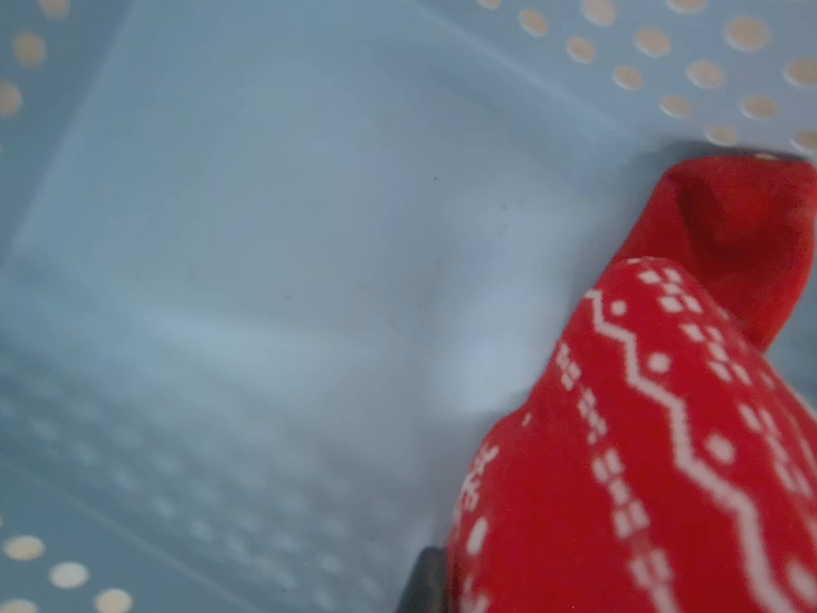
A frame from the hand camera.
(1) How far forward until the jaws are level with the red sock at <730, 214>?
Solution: The fingertips would draw level with the red sock at <730, 214> after a forward move of 5.6 centimeters.
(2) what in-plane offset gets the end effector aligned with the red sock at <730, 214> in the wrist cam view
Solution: In the wrist camera view, aligning the jaws with the red sock at <730, 214> takes a move of 7.2 centimeters to the right and 5.3 centimeters up.
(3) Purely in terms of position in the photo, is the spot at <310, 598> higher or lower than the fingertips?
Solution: The spot at <310, 598> is lower in the photo.
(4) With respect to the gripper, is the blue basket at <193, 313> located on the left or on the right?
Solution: The blue basket at <193, 313> lies to the gripper's left.
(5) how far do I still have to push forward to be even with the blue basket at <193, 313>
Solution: The forward offset of the blue basket at <193, 313> from the gripper's fingertips along the tool axis is 6.8 centimeters.
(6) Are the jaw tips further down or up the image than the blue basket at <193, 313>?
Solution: In the image, the jaw tips appear further down.
